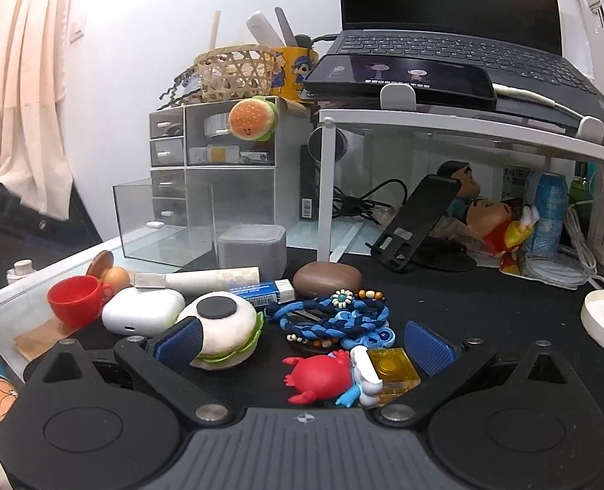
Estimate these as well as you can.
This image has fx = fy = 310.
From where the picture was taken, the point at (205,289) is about 24.5cm away.
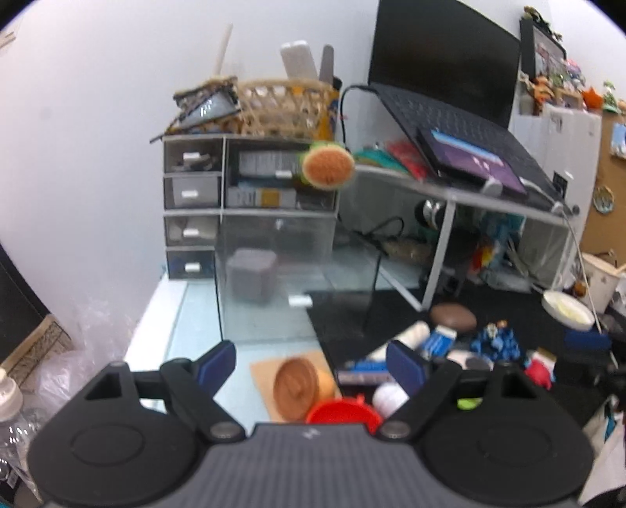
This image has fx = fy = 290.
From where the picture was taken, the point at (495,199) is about 28.7cm away.
